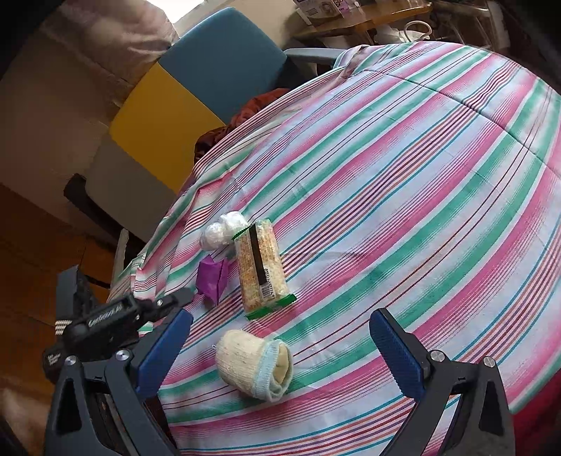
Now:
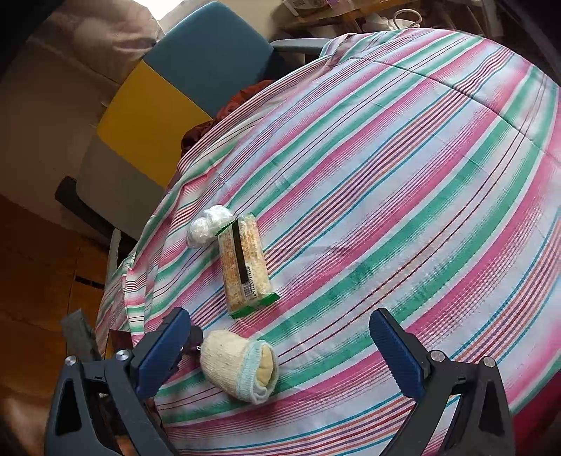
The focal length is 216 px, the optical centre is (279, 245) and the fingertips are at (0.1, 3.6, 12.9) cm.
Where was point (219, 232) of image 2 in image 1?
[236, 236]
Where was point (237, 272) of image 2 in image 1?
[255, 274]
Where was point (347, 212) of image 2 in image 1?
[362, 220]
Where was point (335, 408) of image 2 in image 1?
[346, 406]
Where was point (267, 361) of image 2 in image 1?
[283, 360]
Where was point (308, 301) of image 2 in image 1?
[323, 303]
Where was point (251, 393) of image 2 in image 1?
[267, 390]
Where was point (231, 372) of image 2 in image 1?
[248, 370]
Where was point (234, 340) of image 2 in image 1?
[251, 339]
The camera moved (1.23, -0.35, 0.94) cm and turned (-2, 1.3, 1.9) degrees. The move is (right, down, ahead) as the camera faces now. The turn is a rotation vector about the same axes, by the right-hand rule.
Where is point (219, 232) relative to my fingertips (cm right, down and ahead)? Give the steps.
Match in image 1: (236, 236)
Lens distortion: too large to triangulate
Estimated depth ≈ 25.3 cm
Right of the camera = (x - centre x) · depth / focal length = (219 - 279) · 25.3 / 216 = -7.0 cm
Down from the camera = (y - centre y) · depth / focal length = (232 - 245) · 25.3 / 216 = -1.5 cm
From the fingertips = (right, down, depth) - fingertips = (-7.0, -1.5, 25.3) - (0.1, 3.6, 12.9) = (-7.1, -5.1, 12.4) cm
Would the fingertips close on that exact spot? no
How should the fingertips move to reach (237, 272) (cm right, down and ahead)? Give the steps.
Match in image 1: (255, 274)
Lens distortion: small
With the camera's turn undone = (255, 274) rotated by (2, -1.3, -1.9) degrees = (251, 267)
Shift in x = 251 - 237 = 14 px
Pixels from centre = 251 - 279 = -28 px
Depth = (focal length · move right - pixels from centre · move ahead) / shift = (216 · 1.23 - (-28) · 0.94) / 14 = (265.68 - (-26.32)) / 14 = 292 / 14 = 20.9 cm
Right of the camera = (x - centre x) · depth / focal length = (237 - 279) · 20.9 / 216 = -4.1 cm
Down from the camera = (y - centre y) · depth / focal length = (272 - 245) · 20.9 / 216 = 2.6 cm
From the fingertips = (right, down, depth) - fingertips = (-4.1, 2.6, 20.9) - (0.1, 3.6, 12.9) = (-4.2, -1.0, 8.0) cm
Would the fingertips close on that exact spot? no
